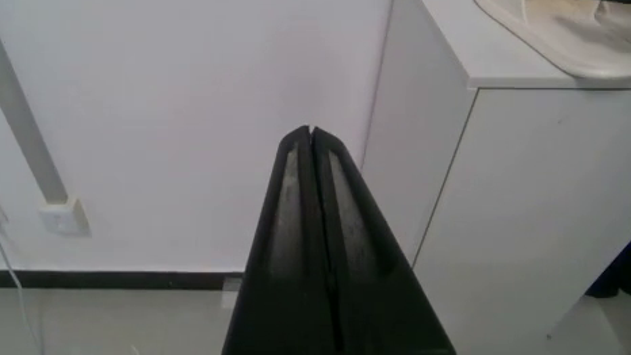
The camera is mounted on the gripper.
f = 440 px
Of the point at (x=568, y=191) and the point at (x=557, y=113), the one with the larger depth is the point at (x=568, y=191).
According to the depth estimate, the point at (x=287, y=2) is 541 mm from the camera.
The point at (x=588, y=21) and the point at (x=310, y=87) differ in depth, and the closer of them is the point at (x=588, y=21).
